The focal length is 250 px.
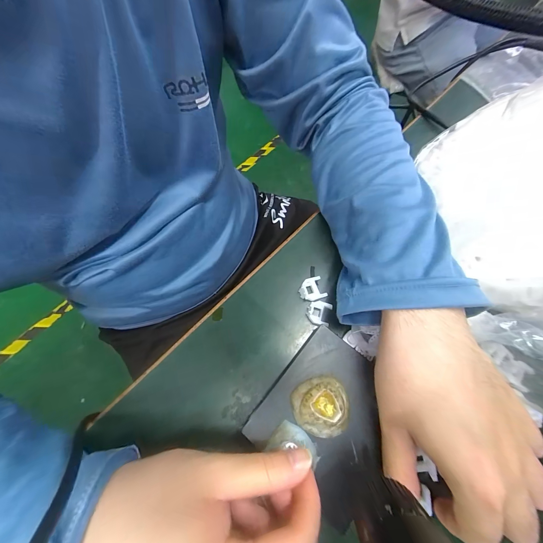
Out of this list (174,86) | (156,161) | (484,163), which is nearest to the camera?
(484,163)

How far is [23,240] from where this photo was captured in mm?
194

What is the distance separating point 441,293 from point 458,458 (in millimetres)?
88

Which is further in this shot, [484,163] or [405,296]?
[484,163]

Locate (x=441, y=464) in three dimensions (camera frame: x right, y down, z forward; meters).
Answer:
(0.093, 0.106, 0.136)

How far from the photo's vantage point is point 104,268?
0.868ft

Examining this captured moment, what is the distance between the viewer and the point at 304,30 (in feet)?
0.638

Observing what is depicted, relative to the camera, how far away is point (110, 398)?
936mm

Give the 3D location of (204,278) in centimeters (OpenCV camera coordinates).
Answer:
(-9.5, 1.0, 35.1)

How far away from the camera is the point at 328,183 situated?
24.9 cm

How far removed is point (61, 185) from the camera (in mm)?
189

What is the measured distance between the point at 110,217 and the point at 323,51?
242 mm

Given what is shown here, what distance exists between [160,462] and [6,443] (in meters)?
0.118

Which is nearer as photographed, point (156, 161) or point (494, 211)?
point (494, 211)

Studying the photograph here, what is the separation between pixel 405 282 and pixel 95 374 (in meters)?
1.189

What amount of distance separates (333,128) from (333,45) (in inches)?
2.46

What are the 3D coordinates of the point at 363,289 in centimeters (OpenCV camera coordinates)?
(6.6, 1.3, 17.8)

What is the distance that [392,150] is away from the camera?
215 millimetres

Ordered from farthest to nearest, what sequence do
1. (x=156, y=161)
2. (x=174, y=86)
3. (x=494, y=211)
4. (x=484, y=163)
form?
(x=156, y=161), (x=174, y=86), (x=484, y=163), (x=494, y=211)

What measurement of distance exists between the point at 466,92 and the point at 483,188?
1.030ft

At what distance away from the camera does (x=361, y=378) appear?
0.195 metres

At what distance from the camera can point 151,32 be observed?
17.0 cm
